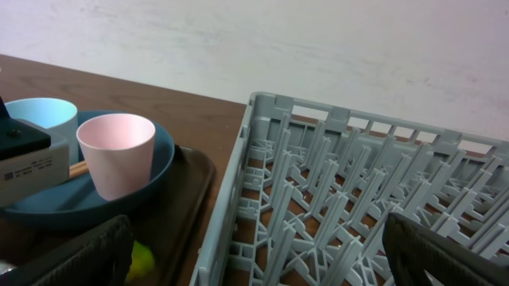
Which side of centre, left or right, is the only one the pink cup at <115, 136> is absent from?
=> right
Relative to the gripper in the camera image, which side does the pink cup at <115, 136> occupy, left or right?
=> left
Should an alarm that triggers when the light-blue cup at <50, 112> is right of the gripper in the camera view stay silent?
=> yes
